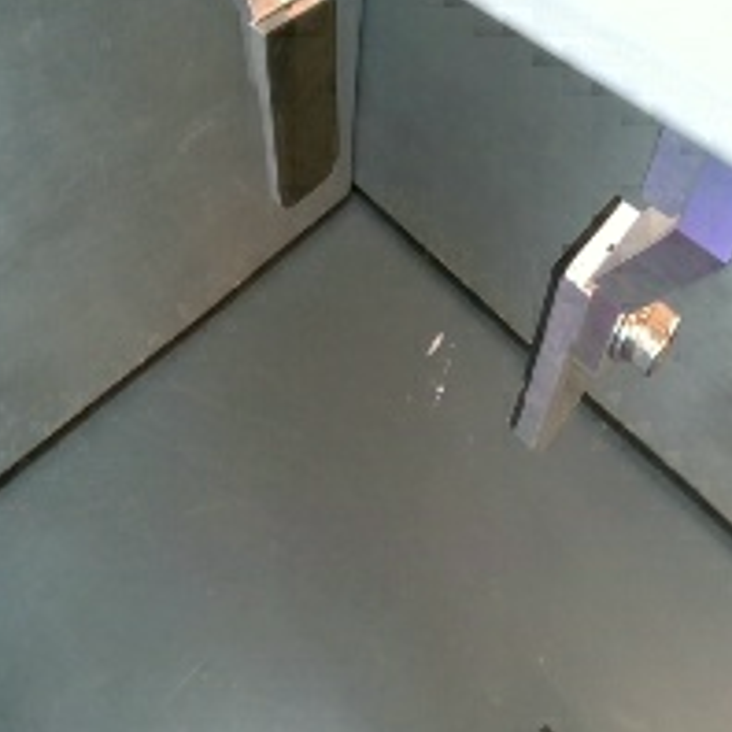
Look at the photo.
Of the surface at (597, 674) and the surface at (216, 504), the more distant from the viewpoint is the surface at (216, 504).
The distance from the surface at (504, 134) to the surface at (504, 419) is 0.13 m.
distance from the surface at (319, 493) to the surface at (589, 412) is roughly 0.17 m
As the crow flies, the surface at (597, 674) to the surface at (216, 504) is 0.21 m.
